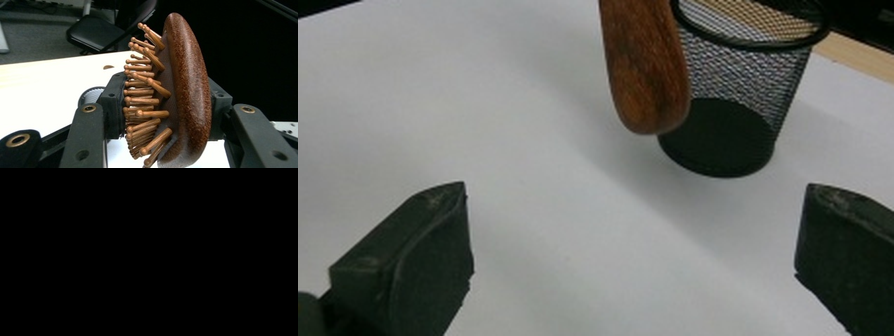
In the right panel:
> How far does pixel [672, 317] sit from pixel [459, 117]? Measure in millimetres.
213mm
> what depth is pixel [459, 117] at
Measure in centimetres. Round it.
32cm
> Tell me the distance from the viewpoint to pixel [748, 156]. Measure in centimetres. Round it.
27cm
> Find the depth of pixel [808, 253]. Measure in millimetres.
90mm
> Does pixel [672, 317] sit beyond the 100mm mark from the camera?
Yes
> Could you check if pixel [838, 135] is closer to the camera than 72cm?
Yes
